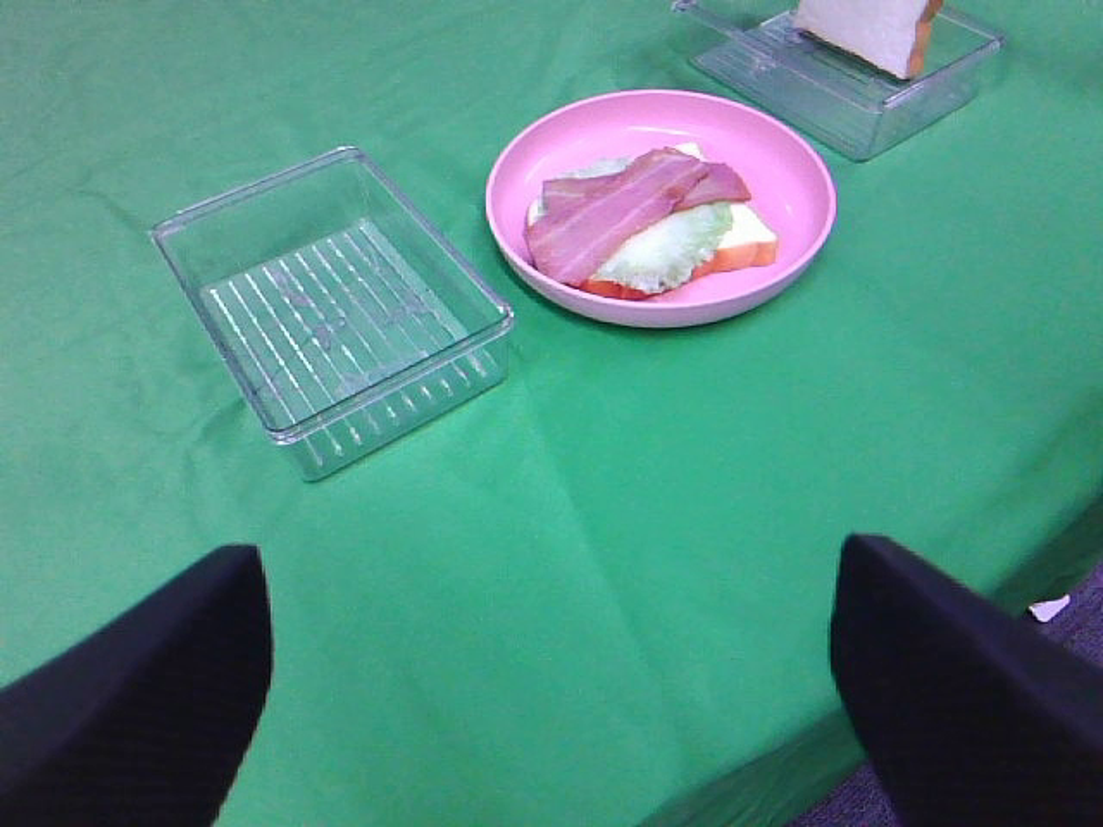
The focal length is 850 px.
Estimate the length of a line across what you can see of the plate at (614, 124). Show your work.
Real span ≈ 20.7 cm
Edge pixels: (486, 208), (835, 208)
Span in pixels = 835 − 486 = 349 px
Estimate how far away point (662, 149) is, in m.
0.542
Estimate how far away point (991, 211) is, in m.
0.540
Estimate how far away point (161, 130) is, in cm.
64.1
